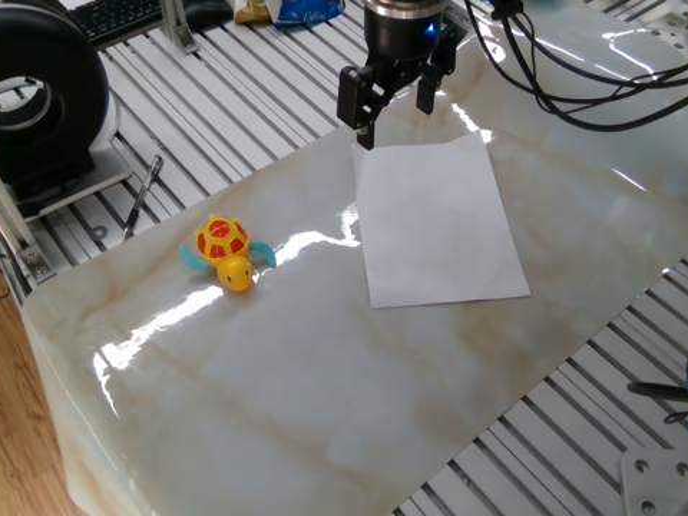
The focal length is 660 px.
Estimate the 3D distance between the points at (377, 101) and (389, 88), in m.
0.018
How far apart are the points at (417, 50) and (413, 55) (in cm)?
0.6
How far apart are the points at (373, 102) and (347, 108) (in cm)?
2.7
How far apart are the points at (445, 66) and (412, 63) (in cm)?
6.2
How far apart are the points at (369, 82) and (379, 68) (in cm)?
3.9
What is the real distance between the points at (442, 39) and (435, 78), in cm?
4.1
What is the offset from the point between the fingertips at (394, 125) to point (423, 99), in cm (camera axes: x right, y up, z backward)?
3.3, 3.1, -0.7
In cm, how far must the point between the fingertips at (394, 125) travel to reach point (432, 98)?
5.1
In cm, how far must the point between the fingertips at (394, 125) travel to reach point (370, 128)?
5.7
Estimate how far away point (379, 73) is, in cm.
65.6
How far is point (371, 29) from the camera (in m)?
0.631
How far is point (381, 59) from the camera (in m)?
0.648
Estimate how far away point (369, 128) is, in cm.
70.1
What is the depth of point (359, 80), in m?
0.639
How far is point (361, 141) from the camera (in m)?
0.712
